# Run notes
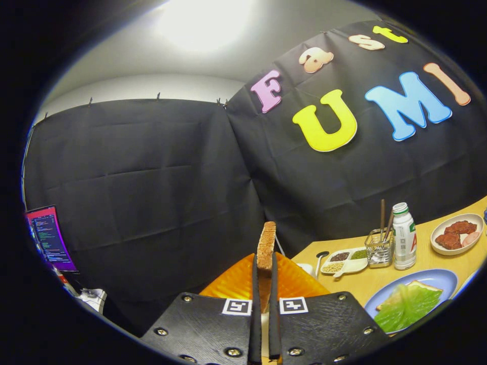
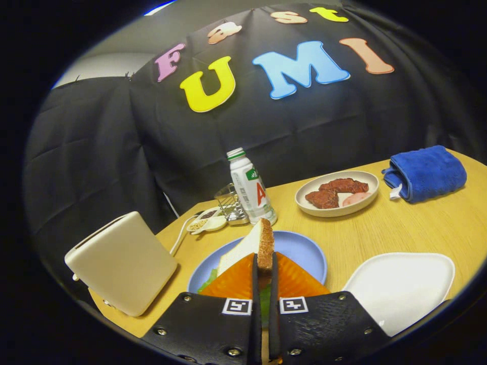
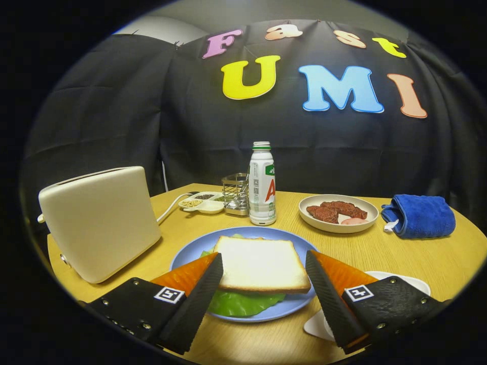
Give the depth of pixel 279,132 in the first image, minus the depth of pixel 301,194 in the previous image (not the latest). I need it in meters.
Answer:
0.526 metres.
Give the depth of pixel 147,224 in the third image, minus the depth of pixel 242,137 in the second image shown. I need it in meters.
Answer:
-0.448 metres.
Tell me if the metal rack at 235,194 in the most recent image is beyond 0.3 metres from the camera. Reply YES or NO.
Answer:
YES.
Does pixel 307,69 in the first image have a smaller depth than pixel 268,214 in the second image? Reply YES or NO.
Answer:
NO.
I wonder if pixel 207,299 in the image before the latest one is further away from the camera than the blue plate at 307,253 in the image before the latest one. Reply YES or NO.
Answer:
NO.
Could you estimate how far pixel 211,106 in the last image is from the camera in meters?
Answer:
Approximately 0.779 metres.
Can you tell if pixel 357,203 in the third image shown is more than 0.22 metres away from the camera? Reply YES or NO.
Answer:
YES.
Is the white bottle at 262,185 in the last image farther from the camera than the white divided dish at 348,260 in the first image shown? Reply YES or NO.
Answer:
NO.
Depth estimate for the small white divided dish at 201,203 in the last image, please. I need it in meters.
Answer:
Approximately 0.488 metres.
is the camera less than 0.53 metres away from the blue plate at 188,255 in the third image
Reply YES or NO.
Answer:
YES.
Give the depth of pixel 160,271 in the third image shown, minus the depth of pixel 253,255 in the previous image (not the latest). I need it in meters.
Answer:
0.077 metres.
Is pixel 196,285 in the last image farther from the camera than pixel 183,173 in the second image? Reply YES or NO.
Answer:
NO.
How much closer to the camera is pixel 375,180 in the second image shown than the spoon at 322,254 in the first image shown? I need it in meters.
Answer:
0.261 metres.
